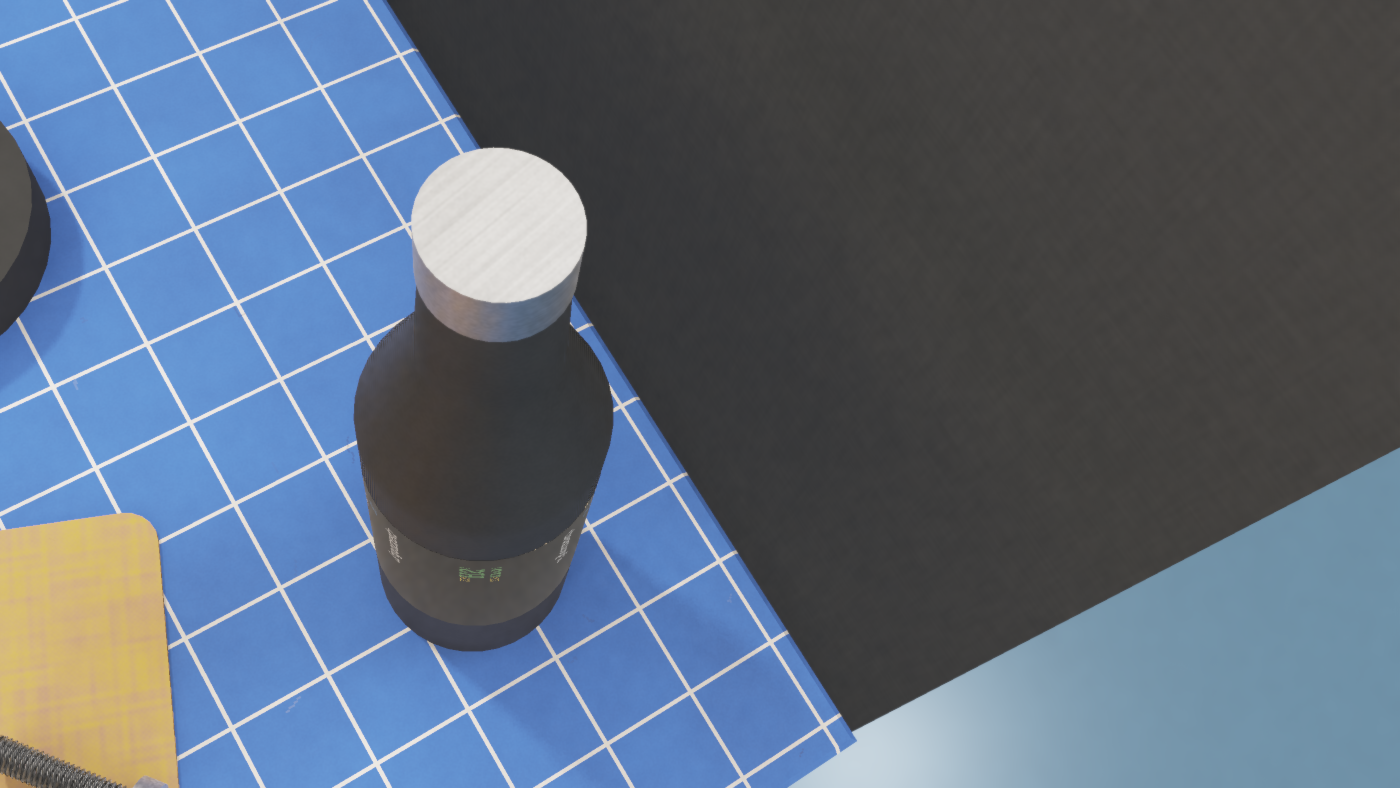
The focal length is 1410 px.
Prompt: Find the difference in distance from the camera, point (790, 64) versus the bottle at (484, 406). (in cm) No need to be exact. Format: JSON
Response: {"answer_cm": 29}

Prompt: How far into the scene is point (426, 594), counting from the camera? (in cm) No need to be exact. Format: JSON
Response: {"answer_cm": 38}

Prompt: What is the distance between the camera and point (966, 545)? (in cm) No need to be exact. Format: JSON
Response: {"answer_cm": 63}

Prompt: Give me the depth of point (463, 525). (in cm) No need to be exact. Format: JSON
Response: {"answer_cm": 31}

